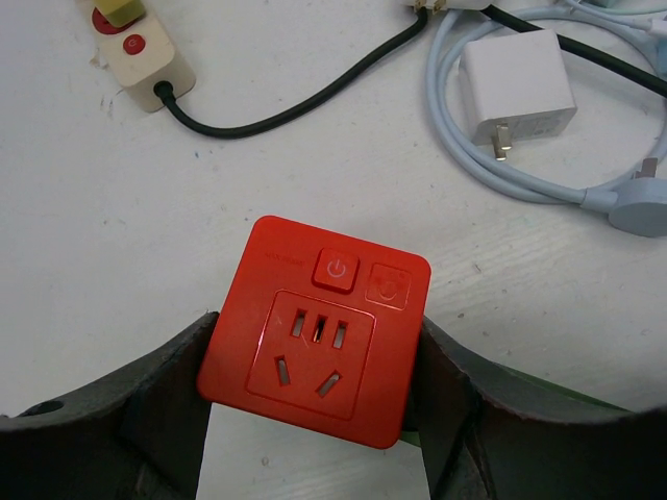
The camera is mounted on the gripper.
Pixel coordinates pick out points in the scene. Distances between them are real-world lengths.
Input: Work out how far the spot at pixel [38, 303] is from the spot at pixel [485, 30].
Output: The Euclidean distance from the spot at pixel [38, 303] to the spot at pixel [485, 30] measures 34.9 centimeters.
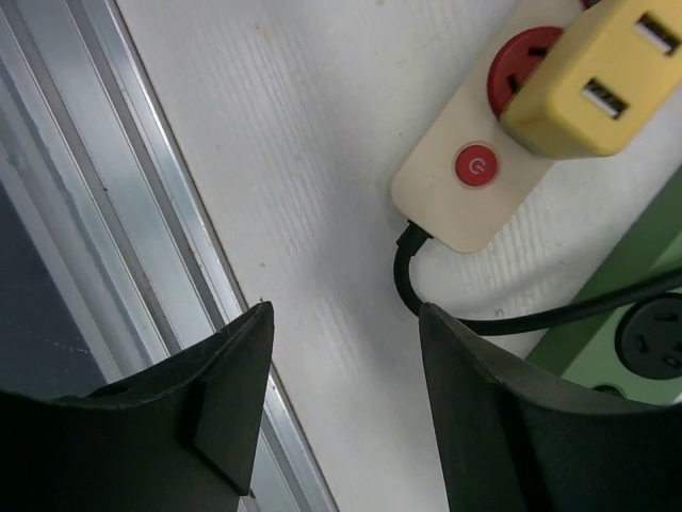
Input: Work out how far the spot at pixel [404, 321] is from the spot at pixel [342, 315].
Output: The Euclidean distance from the spot at pixel [404, 321] to the spot at pixel [342, 315] measures 3.0 centimeters.
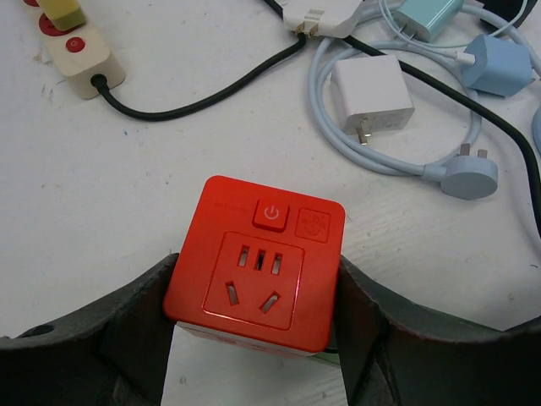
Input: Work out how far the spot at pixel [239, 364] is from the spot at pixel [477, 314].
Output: The Euclidean distance from the spot at pixel [239, 364] to the spot at pixel [477, 314] measures 16.4 centimeters.
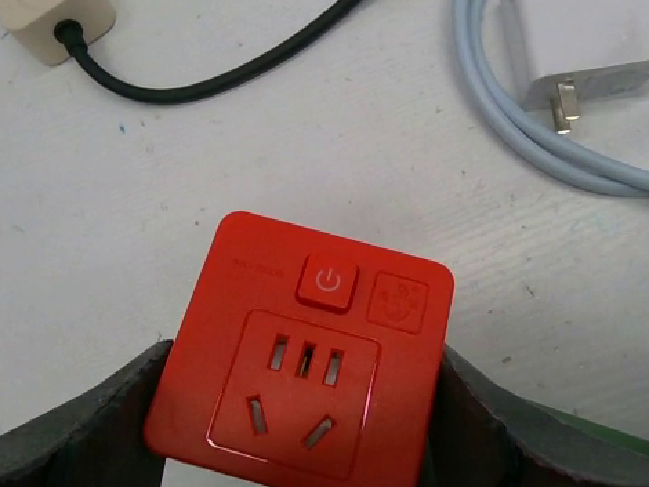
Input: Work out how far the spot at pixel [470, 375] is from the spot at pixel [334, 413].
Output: The Euclidean distance from the spot at pixel [470, 375] to the spot at pixel [334, 413] measures 3.1 centimeters.
